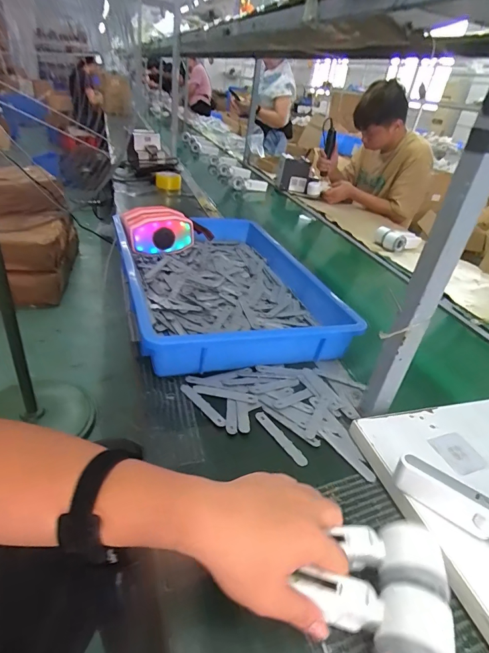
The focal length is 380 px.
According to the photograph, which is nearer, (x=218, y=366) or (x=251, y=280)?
(x=218, y=366)

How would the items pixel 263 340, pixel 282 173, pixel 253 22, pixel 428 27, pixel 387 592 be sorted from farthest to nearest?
pixel 282 173 → pixel 253 22 → pixel 428 27 → pixel 263 340 → pixel 387 592

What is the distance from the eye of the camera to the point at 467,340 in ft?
2.829

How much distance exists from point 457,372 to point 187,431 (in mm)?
667

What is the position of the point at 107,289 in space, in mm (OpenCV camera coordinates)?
(-739, -199, 2027)

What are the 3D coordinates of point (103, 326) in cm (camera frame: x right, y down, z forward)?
(-69.1, 0.2, 185.1)

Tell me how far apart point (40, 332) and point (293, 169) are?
55.49 inches

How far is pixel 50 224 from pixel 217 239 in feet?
4.633

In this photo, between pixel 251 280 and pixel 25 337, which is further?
pixel 25 337

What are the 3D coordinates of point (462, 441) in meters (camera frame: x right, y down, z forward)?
(0.292, 0.154, 0.504)

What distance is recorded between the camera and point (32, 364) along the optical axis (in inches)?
64.51

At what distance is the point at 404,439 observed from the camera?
0.495 meters

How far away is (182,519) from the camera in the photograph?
11.56 inches

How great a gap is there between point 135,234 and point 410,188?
3.994ft

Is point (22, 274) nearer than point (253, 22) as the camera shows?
No

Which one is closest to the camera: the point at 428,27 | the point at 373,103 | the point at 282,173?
the point at 428,27

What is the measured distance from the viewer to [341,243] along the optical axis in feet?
5.819

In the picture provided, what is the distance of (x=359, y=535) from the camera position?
1.161ft

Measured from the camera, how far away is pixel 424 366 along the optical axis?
2.995ft

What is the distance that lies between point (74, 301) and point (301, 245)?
1.229 metres

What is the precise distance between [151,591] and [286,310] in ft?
1.764

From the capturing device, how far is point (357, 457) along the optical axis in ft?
1.638

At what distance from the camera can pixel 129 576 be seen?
31.7 centimetres
